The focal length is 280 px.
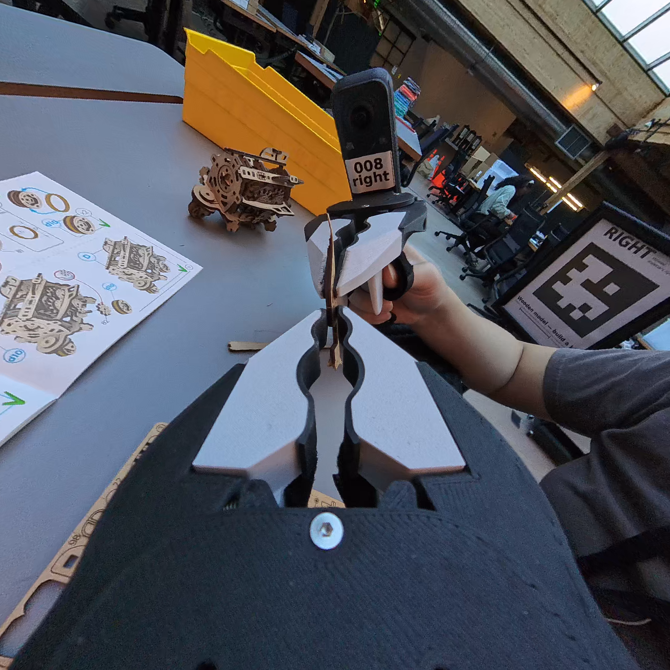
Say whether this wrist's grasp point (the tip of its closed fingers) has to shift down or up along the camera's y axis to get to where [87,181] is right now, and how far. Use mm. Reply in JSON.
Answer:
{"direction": "up", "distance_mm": 124}

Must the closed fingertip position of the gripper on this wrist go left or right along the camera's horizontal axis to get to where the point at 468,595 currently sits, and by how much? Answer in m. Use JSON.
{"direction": "right", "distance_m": 0.021}

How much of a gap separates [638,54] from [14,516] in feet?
27.152

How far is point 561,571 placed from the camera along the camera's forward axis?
1.90 inches

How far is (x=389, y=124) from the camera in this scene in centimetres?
21.1

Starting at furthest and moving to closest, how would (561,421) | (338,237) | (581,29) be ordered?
(581,29) → (561,421) → (338,237)

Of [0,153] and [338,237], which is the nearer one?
[338,237]

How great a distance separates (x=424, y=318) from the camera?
0.310 metres

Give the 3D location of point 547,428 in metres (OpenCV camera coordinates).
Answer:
(1.451, 0.640, 1.921)

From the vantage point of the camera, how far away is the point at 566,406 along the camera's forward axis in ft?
1.135

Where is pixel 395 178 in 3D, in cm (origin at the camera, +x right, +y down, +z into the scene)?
(5.2, -13.5, 24.2)

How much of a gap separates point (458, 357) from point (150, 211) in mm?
375

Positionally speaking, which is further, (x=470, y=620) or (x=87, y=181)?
(x=87, y=181)

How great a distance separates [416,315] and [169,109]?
484 millimetres

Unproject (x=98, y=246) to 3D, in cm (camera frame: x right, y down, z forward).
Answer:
(-18.3, -6.8, 21.8)

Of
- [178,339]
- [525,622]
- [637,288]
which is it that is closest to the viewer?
[525,622]

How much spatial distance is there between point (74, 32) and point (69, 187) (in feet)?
1.280

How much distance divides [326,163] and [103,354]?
382mm

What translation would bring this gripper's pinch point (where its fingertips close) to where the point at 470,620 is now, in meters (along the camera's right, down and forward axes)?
(0.020, 0.055, -0.112)

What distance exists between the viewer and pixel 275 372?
92 mm

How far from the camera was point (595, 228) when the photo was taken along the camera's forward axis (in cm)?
61.0

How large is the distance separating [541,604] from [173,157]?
469 mm

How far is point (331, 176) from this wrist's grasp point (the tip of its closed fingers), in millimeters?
355

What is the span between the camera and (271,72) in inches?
20.30

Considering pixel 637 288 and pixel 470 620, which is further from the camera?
pixel 637 288

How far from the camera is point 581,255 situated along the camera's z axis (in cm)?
63.1

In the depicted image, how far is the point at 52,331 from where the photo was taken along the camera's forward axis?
0.163 meters
